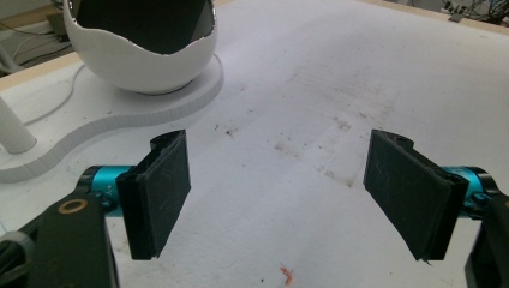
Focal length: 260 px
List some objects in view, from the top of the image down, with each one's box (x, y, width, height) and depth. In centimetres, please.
1. white bowl: [64, 0, 153, 94]; 21.2 cm
2. white wavy base: [0, 56, 223, 126]; 25.5 cm
3. white cylindrical post: [0, 97, 36, 57]; 20.4 cm

